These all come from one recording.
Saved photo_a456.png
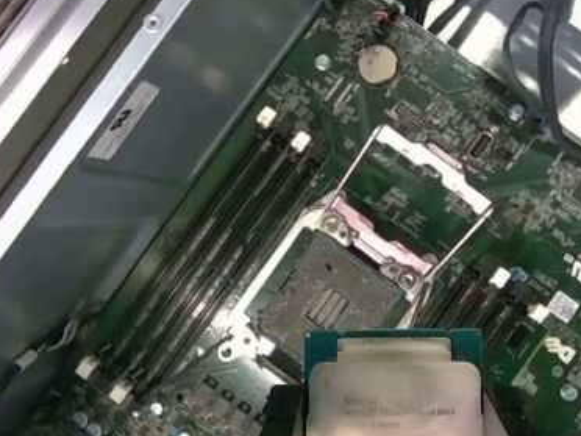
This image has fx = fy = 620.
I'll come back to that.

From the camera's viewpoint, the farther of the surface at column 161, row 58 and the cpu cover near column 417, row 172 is the cpu cover near column 417, row 172.
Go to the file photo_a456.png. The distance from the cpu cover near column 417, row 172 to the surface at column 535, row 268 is 3 inches.
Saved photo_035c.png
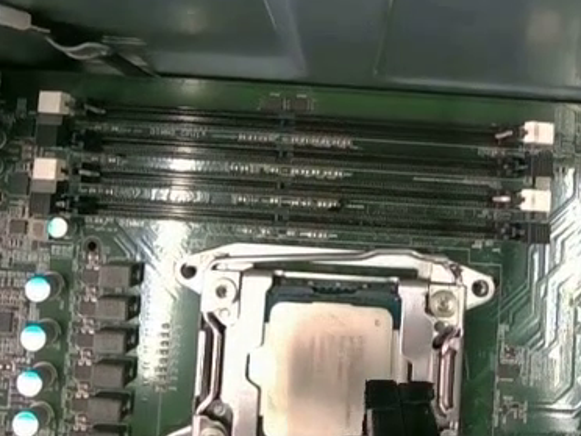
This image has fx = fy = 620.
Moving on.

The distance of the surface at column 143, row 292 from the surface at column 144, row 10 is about 4 inches.
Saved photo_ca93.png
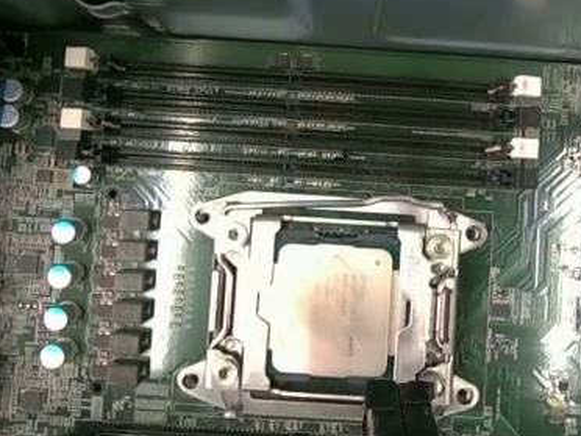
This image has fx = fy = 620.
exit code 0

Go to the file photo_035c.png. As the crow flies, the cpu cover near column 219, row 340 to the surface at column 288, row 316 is 1 inch.
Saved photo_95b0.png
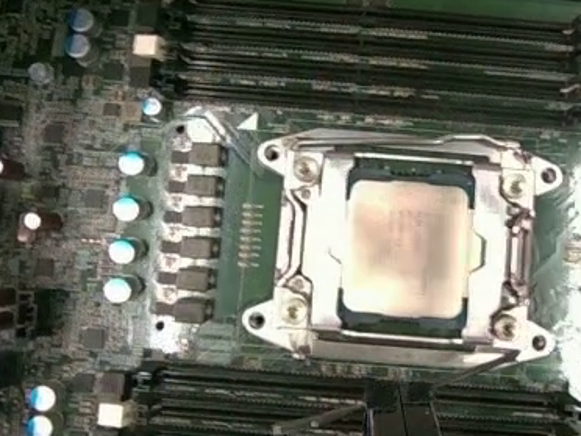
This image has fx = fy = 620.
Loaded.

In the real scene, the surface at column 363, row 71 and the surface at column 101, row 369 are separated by 5 inches, point to point.
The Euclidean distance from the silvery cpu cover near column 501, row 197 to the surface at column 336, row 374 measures 3 inches.
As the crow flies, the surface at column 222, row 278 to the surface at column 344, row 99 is 3 inches.
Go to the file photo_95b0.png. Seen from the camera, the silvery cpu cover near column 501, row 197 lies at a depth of 8 inches.
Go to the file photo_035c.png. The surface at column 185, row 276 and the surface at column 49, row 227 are 2 inches apart.
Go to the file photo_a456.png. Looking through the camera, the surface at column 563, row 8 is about 9 inches away.
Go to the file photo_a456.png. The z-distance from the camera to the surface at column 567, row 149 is 11 inches.
